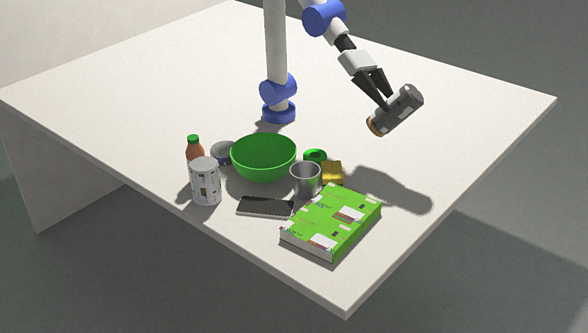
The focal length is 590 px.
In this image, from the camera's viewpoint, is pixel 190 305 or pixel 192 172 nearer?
pixel 192 172

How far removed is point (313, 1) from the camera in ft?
4.950

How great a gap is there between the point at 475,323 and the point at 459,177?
2.147ft

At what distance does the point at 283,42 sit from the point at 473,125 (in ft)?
2.054

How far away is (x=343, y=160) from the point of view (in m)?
1.642

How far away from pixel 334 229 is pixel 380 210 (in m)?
0.153

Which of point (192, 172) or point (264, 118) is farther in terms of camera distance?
point (264, 118)

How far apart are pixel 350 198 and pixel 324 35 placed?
0.427 meters

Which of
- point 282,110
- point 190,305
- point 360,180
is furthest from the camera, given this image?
point 190,305

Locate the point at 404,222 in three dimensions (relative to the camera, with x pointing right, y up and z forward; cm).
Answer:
(26.8, -13.5, 142.5)

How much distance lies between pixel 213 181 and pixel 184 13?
1.324 meters

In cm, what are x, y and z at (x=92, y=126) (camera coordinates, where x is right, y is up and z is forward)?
(-62.2, 12.3, 181.8)

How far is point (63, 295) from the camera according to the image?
6.888ft

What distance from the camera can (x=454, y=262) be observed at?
2197mm

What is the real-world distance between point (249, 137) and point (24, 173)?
108.9 cm

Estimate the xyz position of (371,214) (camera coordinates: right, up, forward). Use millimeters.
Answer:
(185, -115, 1406)

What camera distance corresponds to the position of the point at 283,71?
1.734 metres

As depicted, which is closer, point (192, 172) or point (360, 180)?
point (192, 172)

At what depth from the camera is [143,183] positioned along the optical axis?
1.573 meters

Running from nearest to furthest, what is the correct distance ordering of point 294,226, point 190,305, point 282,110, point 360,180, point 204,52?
point 294,226 → point 360,180 → point 282,110 → point 190,305 → point 204,52

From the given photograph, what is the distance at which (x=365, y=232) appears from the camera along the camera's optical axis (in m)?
1.397

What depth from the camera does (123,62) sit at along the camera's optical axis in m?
2.187

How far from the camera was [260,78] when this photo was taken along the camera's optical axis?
6.772ft
